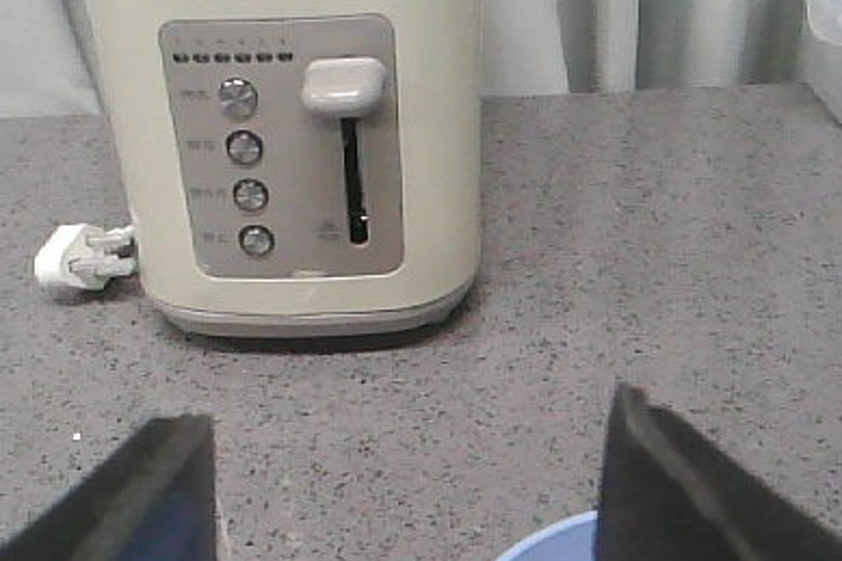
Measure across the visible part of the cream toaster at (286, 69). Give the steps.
Actual span ~ 14.0 cm
Edge pixels: (100, 76), (477, 63)
Span in the image = sqrt((477 - 100)**2 + (76 - 63)**2) = 377 px
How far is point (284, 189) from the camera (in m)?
0.405
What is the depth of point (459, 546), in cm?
36.5
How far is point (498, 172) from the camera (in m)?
0.584
